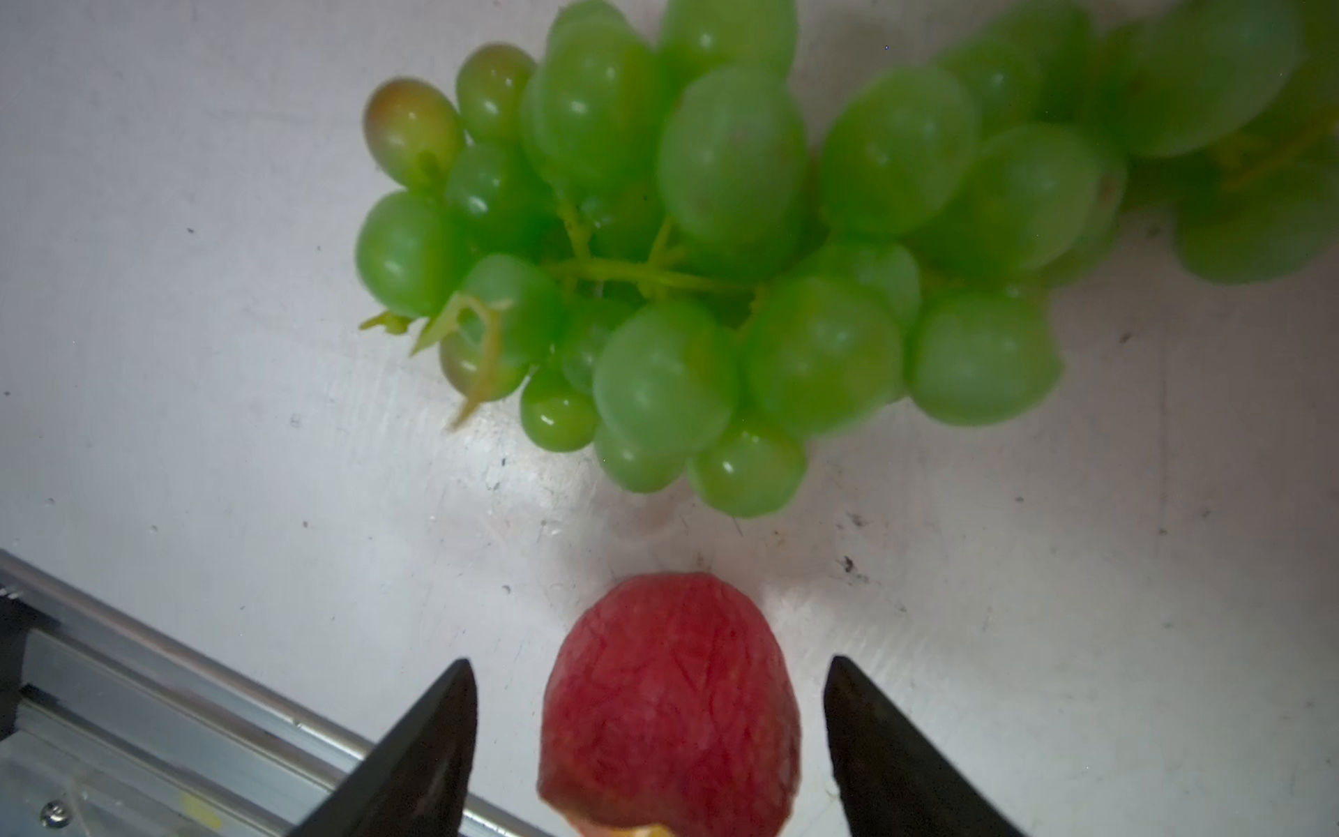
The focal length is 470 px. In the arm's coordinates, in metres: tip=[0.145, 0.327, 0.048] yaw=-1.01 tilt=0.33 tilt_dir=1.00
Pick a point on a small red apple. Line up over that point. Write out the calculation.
Small red apple: at (671, 713)
Spot straight below the gripper: (638, 683)
Error right in the image ≈ 0.007 m
Error up in the image ≈ 0.004 m
Image right, in the arm's axes = (cos(yaw), sin(yaw)) = (cos(-1.01), sin(-1.01)) = (0.532, -0.847)
Image up, in the arm's axes = (-sin(yaw), cos(yaw)) = (0.847, 0.532)
Move = error right × image right + error up × image up = 0.007 × (0.532, -0.847) + 0.004 × (0.847, 0.532) = (0.007, -0.004) m
New position = tip + move = (0.145, 0.327) + (0.007, -0.004) = (0.152, 0.323) m
Length of the move = √(0.007² + (-0.004)²) = 0.008 m
Lined up before the move (within 0.02 m)? 0.008 < 0.02, so yes
